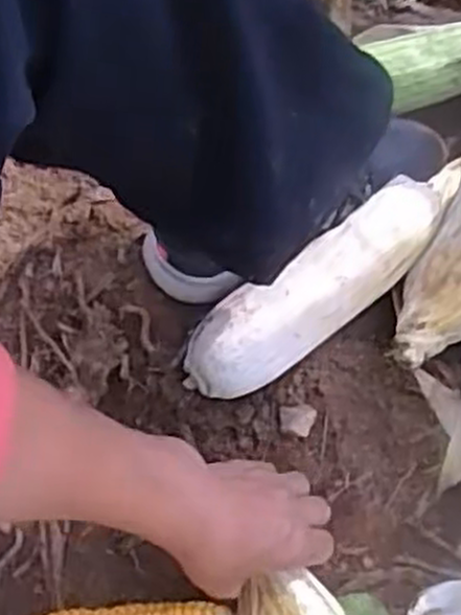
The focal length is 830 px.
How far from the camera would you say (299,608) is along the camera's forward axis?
52.4cm

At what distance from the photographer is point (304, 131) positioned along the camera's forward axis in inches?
17.20

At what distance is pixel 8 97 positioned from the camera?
0.262 meters

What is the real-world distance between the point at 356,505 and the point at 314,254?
17.9 centimetres

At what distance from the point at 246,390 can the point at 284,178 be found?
0.200m

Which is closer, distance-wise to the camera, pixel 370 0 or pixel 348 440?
pixel 348 440

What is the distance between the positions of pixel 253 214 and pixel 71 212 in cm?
25.1

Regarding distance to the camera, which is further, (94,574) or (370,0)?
(370,0)

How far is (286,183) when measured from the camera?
436 mm

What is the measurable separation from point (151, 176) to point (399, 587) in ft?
1.189

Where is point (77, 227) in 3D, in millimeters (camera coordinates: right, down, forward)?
(-119, -63, 644)

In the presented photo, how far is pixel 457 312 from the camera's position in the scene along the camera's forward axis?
0.583 m

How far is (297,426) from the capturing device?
0.585m

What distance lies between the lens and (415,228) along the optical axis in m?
0.590

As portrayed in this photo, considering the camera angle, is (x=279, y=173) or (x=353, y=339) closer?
(x=279, y=173)

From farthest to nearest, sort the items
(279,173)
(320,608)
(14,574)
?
(14,574) → (320,608) → (279,173)

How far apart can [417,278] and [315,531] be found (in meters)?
0.194

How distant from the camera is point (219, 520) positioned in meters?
0.442

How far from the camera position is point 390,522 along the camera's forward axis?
0.601m

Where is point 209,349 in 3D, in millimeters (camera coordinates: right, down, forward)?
(-14, 29, 569)

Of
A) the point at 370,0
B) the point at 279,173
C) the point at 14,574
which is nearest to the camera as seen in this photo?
the point at 279,173

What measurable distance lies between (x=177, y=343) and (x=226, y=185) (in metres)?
0.214

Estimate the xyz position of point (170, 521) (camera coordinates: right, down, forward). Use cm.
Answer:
(-3.0, 10.9, 42.8)
